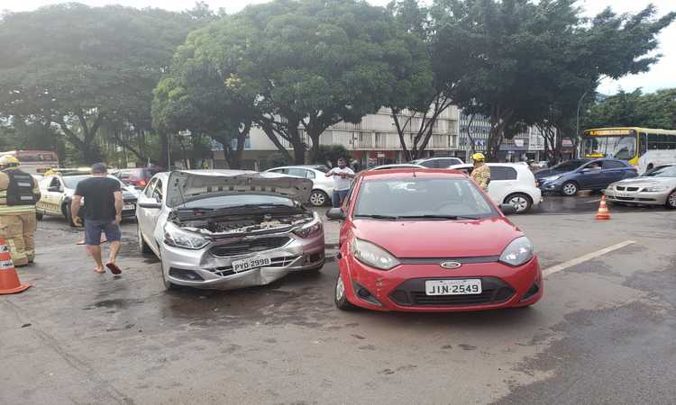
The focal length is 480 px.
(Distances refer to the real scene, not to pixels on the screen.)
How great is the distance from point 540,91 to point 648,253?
19786 millimetres

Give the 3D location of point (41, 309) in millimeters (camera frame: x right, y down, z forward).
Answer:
(-3319, 1194, 5340)

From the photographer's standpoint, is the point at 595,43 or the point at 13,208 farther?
the point at 595,43

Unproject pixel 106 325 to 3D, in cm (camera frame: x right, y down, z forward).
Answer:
(-228, 121, 472)

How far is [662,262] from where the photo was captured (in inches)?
266

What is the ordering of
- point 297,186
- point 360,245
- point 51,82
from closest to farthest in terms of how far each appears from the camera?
point 360,245, point 297,186, point 51,82

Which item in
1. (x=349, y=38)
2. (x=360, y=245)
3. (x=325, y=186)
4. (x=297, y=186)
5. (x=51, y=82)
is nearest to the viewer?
(x=360, y=245)

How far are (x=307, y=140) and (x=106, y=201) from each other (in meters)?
42.8

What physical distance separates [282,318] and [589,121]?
1843 inches

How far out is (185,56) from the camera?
22484 millimetres

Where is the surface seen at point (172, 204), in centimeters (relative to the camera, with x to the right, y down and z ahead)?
(-224, 3, 646)

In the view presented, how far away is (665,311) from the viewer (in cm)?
466

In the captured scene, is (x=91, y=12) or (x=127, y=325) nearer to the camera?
(x=127, y=325)

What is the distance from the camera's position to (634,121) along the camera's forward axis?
142 feet

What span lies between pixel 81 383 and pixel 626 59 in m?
26.8

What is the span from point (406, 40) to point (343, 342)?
20962 mm

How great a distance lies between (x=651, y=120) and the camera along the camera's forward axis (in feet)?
143

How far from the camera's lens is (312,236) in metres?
6.11

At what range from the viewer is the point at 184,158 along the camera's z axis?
136ft

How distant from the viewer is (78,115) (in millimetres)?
33812

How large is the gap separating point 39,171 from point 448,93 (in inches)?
982

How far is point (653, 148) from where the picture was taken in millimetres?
25172

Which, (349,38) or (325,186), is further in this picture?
(349,38)
